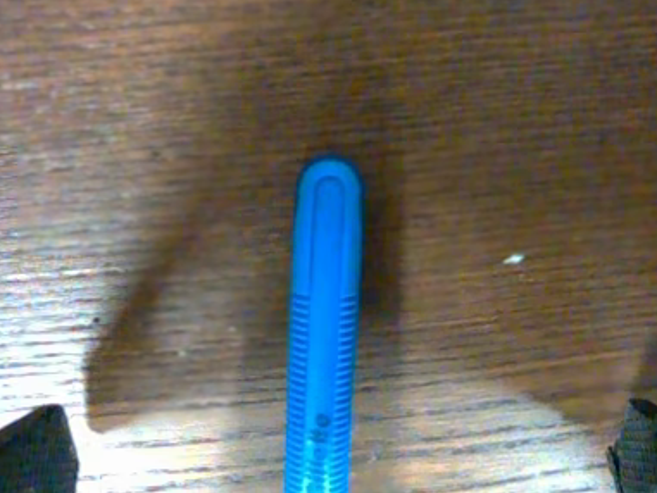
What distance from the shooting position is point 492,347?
97 mm

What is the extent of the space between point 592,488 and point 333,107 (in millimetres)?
86

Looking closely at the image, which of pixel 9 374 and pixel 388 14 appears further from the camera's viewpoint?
pixel 9 374

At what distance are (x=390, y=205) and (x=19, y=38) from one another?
0.203 ft

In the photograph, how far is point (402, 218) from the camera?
0.297ft

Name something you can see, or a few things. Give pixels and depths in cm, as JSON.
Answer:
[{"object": "blue ribbed handle", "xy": [326, 338], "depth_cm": 8.4}]

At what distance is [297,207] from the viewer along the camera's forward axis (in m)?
0.082

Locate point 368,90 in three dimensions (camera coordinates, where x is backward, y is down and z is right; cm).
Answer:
(-8.5, -2.4, 0.6)

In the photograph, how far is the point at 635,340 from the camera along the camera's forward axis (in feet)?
0.312

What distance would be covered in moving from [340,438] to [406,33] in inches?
2.48

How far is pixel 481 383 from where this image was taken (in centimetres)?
9.9

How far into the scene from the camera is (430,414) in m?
0.101

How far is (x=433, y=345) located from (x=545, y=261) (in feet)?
0.078

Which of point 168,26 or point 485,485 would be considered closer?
point 168,26

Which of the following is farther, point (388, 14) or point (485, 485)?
point (485, 485)

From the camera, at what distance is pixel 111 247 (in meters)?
0.094

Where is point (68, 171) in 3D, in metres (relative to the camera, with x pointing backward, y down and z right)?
(-0.091, -0.012, -0.041)

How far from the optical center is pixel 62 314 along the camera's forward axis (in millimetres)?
98
